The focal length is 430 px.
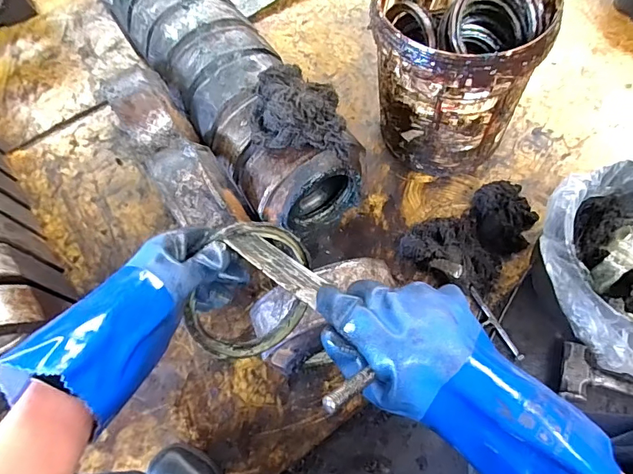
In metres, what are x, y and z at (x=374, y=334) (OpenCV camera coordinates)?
(0.040, 0.067, 0.297)

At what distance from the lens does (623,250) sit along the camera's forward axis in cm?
73.3

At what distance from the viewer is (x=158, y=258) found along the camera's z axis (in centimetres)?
41.2

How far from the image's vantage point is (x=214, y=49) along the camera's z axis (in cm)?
84.9

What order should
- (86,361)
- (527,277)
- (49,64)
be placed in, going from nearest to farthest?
1. (86,361)
2. (527,277)
3. (49,64)

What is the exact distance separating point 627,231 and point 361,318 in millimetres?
688

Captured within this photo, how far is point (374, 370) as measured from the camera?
0.969 ft

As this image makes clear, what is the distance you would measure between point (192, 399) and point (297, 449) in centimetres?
21.7

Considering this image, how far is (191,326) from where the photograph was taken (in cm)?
48.4

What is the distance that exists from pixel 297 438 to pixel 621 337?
55.8cm

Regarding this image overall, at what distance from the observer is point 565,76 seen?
1003 millimetres

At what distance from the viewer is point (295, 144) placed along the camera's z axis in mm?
720

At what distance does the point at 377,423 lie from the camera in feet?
2.512

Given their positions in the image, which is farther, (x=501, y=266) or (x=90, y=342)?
(x=501, y=266)

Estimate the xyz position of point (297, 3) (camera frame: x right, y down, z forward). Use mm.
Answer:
(-50, -654, 1220)

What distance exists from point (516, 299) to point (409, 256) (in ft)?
0.740

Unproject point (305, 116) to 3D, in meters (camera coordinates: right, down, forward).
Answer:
(-0.015, -0.192, 0.693)

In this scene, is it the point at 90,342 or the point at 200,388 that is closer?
the point at 90,342

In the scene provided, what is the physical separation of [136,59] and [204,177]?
70.8 cm

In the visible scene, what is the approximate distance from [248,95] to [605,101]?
821 millimetres

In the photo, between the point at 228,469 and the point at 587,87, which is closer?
the point at 228,469

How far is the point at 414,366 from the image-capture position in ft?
0.914

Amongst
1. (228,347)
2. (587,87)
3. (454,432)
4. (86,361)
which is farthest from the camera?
(587,87)
